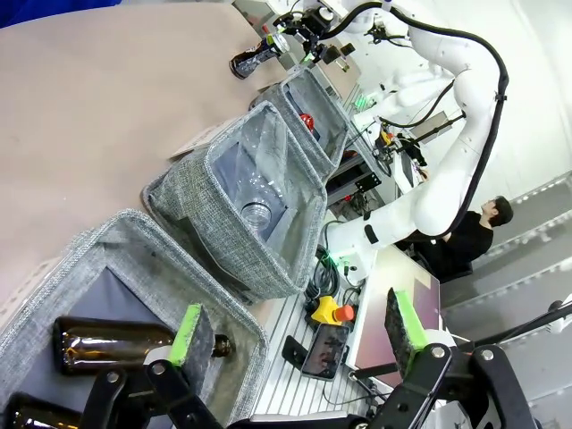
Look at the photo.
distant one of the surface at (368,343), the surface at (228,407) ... the surface at (368,343)
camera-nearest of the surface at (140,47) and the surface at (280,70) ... the surface at (140,47)
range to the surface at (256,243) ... 36.9 centimetres
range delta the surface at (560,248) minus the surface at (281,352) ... 153.1 centimetres
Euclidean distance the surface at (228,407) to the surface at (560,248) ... 319.9 centimetres
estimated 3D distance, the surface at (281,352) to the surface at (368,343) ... 31.3 centimetres
